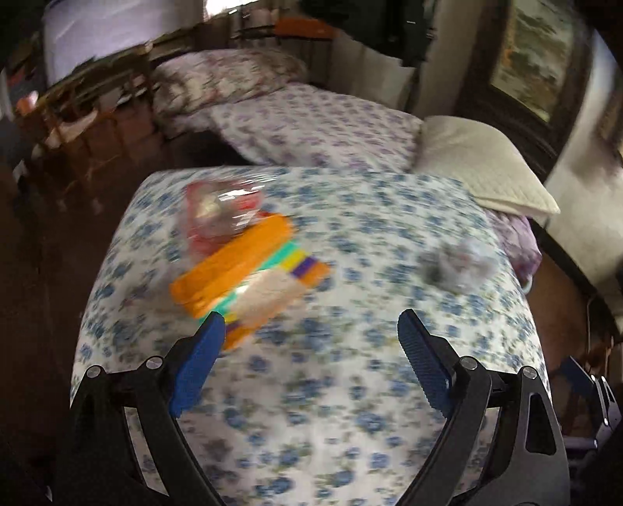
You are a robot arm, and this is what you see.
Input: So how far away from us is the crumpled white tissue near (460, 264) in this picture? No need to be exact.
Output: approx. 188 mm
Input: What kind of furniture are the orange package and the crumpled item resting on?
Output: A cloth-covered table
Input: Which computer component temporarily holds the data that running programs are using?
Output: RAM
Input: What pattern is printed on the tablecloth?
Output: Blue flowers on white
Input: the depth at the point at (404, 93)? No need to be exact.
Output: approx. 1002 mm
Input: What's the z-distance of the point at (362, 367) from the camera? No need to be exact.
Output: approx. 159 mm
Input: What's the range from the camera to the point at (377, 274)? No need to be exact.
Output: approx. 211 mm
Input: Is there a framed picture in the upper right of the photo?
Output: Yes, a picture in a dark frame is there.
